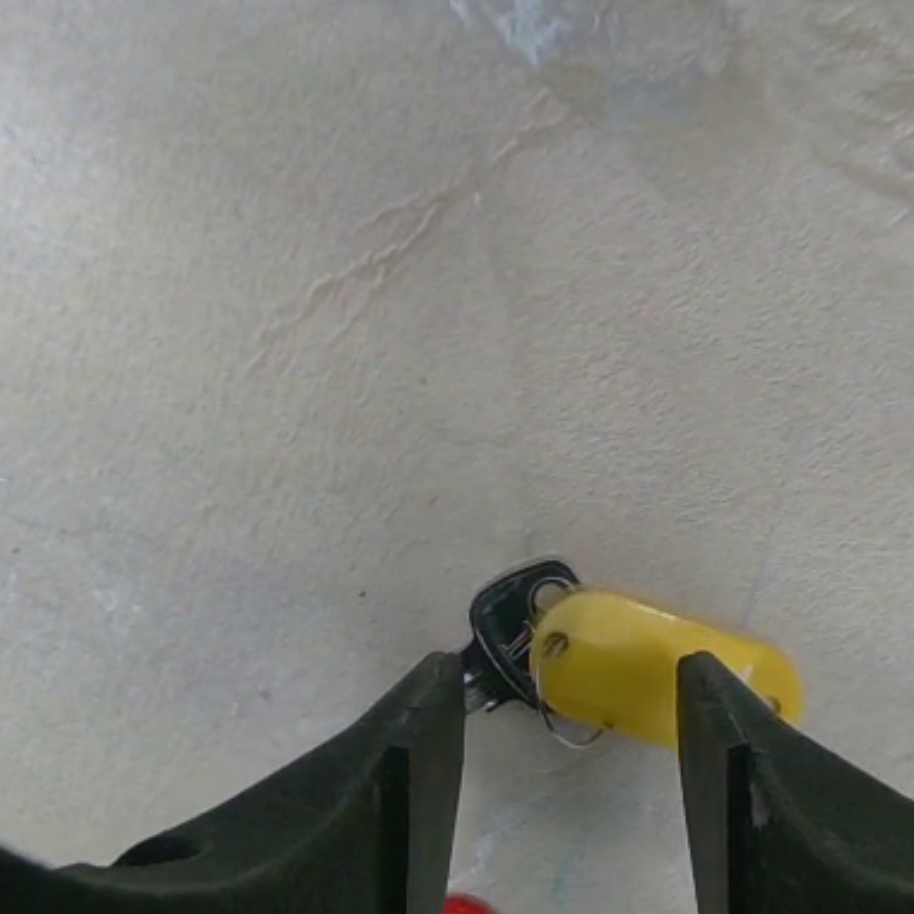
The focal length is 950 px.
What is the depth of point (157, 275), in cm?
14.4
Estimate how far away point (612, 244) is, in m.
0.147
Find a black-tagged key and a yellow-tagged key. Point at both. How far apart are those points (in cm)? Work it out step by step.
Black-tagged key: at (503, 612), depth ≈ 15.8 cm
Yellow-tagged key: at (604, 655), depth ≈ 15.3 cm
Difference in the image plane ≈ 1.8 cm
Depth difference = 15.8 - 15.3 = 0.5 cm
Straight-line distance = √(difference in the image plane² + depth difference²) = √(1.8² + 0.5²) = 1.9 cm
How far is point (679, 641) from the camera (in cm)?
15.4
